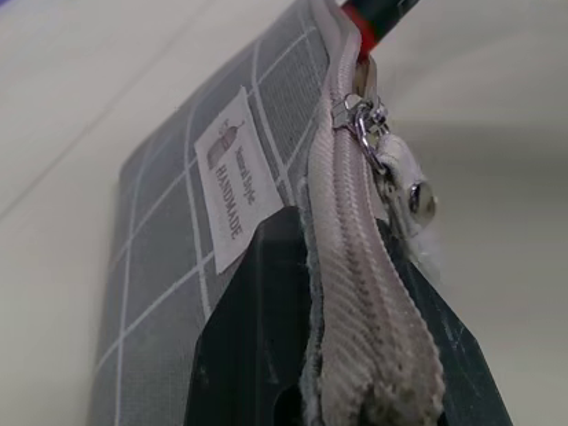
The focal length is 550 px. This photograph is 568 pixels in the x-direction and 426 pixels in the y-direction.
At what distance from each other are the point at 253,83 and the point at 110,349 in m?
0.09

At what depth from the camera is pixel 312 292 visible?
69 mm

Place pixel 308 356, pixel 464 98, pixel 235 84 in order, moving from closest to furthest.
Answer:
pixel 308 356 < pixel 235 84 < pixel 464 98

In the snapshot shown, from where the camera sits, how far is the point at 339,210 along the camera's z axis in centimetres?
7.3

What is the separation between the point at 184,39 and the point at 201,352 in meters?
0.33

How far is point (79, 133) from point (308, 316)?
265 mm

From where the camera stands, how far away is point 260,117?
14.5 cm

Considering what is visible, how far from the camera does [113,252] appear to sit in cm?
20.5

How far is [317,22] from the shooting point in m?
0.14

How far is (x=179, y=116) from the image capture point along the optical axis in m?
0.20

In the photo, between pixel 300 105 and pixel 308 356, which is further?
pixel 300 105

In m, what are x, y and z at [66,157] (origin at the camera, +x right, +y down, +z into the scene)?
(-0.114, -0.029, 0.282)

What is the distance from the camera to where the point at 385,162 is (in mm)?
86

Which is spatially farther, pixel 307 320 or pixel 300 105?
pixel 300 105

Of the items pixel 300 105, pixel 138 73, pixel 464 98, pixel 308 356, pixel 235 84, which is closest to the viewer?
pixel 308 356

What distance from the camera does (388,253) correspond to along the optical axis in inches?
2.73

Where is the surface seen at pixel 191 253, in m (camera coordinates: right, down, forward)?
(-0.024, 0.011, 0.145)

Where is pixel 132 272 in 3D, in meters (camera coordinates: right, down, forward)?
(-0.048, 0.019, 0.175)

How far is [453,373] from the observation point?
2.53 inches

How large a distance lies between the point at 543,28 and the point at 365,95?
0.19 metres

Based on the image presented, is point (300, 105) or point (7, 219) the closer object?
point (300, 105)
